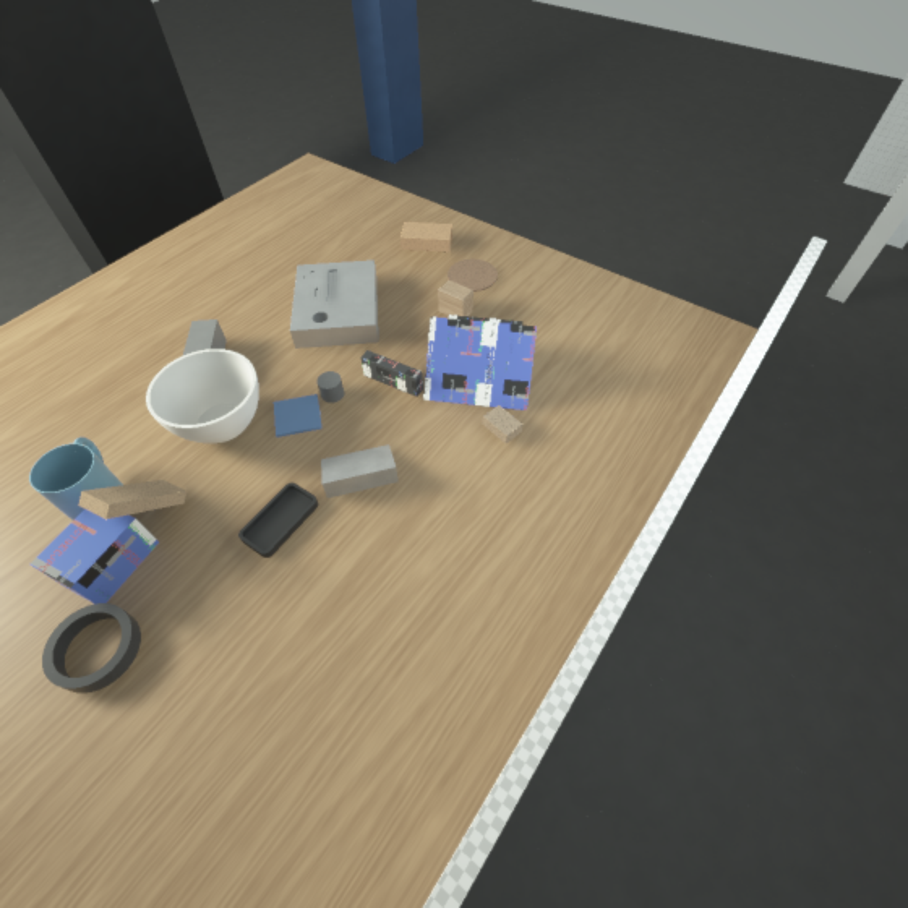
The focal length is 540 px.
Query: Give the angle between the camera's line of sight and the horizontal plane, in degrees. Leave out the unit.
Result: 54
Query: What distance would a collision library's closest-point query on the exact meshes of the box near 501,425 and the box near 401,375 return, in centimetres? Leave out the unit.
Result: 11.9
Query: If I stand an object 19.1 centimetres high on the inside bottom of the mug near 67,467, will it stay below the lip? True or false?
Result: False
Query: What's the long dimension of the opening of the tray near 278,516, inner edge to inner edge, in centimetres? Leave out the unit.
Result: 9.6
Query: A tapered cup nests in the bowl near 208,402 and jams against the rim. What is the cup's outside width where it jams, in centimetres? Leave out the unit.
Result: 14.6
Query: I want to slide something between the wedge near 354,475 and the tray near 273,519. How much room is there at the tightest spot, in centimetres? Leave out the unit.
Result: 1.4
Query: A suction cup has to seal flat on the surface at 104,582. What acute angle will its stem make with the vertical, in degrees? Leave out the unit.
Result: 90
